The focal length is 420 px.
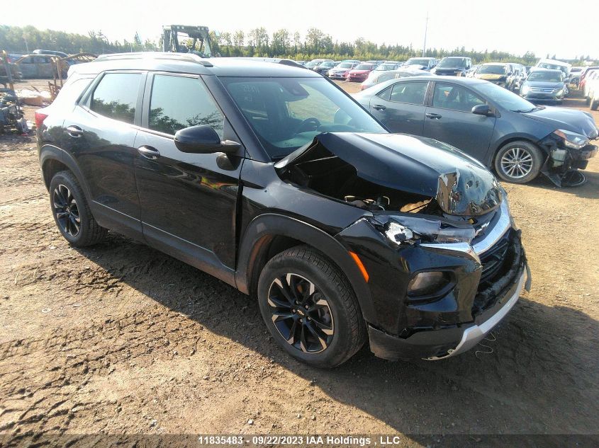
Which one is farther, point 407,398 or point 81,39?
point 81,39

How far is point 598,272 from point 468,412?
2614mm

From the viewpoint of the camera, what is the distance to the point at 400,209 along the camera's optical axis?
8.55 ft

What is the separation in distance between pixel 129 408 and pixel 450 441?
71.1 inches

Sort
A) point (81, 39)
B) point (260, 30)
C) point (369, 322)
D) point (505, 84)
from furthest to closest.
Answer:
point (260, 30) → point (81, 39) → point (505, 84) → point (369, 322)

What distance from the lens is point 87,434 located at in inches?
88.4

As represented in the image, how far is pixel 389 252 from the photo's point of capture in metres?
2.17

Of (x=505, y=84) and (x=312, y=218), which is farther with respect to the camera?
(x=505, y=84)

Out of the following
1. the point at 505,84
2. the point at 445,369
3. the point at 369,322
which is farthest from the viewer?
the point at 505,84

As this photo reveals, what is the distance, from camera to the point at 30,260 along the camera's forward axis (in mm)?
4102

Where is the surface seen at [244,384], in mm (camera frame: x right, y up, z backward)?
(-347, -1011, -2631)

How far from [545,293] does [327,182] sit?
2.37 meters

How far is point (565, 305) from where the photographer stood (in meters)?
3.53

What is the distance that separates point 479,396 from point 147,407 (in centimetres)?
198

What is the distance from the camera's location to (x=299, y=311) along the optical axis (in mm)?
2701

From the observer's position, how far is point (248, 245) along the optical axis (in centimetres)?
282

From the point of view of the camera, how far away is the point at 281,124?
3.13 metres

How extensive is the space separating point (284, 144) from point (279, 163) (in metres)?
0.30

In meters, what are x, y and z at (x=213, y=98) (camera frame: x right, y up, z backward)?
(-0.63, 0.91, -3.03)

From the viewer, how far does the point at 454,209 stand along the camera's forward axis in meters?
2.52

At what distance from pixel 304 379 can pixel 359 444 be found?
1.84 feet

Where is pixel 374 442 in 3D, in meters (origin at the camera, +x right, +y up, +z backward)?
(0.40, -1.17, -2.24)
